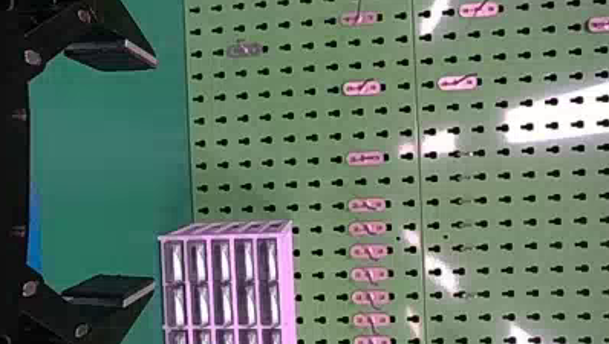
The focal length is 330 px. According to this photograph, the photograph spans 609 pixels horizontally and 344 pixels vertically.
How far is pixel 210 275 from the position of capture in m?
0.57

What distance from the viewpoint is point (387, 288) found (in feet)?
2.31

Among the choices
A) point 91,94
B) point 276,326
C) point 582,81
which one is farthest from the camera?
point 582,81

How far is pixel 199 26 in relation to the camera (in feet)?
2.38

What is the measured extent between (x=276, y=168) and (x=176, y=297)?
31.3 centimetres

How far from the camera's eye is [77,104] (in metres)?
0.41

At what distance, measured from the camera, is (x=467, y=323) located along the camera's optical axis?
2.271 feet

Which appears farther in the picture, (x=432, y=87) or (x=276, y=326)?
(x=432, y=87)

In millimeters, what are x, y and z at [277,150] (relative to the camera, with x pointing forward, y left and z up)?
(718, 58, 46)

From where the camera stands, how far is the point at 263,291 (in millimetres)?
575

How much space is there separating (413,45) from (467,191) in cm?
32.9

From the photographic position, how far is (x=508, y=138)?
2.233 ft

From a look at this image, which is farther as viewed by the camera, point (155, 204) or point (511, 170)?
point (511, 170)

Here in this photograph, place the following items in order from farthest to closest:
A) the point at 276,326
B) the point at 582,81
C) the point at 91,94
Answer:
the point at 582,81 → the point at 276,326 → the point at 91,94

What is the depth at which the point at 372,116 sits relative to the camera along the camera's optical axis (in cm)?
70.1

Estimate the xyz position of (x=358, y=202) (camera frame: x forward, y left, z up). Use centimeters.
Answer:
(70.5, -11.6, -6.5)

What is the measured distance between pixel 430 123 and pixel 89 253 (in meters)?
0.64

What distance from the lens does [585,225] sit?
0.67 metres

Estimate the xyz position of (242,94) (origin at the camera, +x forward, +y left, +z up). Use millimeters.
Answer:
(743, 139, 176)

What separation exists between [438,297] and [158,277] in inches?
22.49

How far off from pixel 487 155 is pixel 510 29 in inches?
10.38

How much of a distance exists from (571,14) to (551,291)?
578mm

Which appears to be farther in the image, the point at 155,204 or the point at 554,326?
the point at 554,326
